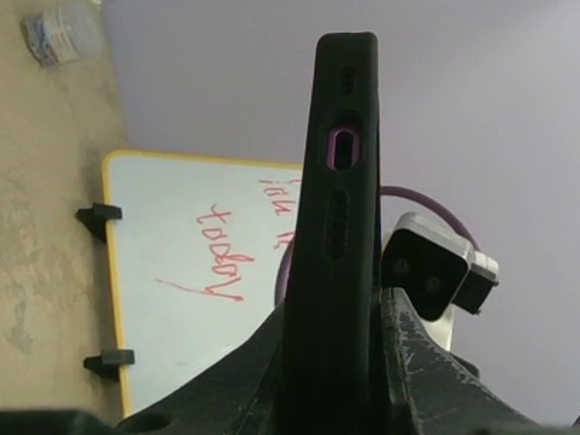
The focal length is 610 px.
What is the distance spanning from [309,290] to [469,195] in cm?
78.3

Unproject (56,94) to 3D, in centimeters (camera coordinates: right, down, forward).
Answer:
(-24.0, -12.9, 67.4)

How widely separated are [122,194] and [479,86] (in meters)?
0.507

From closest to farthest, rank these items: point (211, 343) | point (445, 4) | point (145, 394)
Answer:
point (145, 394) → point (211, 343) → point (445, 4)

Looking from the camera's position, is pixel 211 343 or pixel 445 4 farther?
pixel 445 4

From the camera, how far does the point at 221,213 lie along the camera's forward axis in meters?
0.715

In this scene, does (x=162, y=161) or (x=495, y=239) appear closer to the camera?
(x=162, y=161)

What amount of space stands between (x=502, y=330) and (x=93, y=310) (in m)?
0.511

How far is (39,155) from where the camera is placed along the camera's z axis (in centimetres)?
59.7

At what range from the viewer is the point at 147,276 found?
639mm

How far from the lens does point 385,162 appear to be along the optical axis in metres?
0.854

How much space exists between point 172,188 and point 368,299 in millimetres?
633

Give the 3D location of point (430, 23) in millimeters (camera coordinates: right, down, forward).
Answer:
(206, -286, 872)

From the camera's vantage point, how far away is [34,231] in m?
0.551

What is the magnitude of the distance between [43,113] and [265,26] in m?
0.387

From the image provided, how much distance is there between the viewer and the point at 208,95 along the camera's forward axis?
90.5cm

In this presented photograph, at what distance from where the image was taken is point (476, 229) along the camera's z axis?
32.44 inches

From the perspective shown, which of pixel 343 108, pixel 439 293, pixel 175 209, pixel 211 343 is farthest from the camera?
pixel 175 209

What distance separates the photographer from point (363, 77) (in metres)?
0.105

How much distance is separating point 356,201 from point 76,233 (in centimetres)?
57.4

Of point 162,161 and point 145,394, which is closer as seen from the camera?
point 145,394

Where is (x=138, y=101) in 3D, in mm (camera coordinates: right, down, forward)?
(-214, -168, 917)

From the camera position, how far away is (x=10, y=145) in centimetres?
55.2
